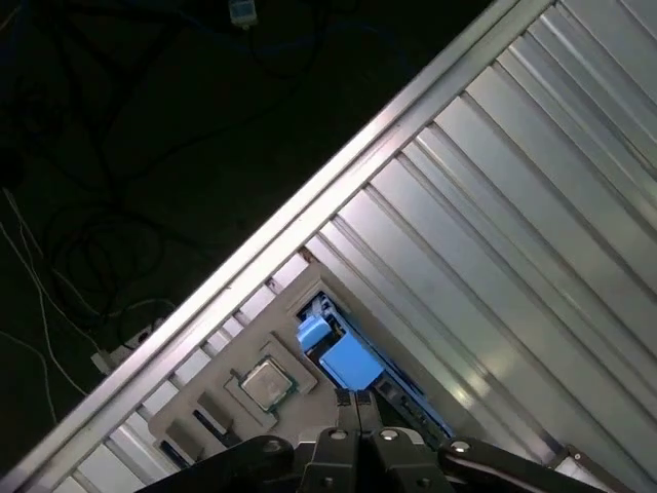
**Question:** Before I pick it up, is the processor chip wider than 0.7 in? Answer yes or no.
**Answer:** Yes

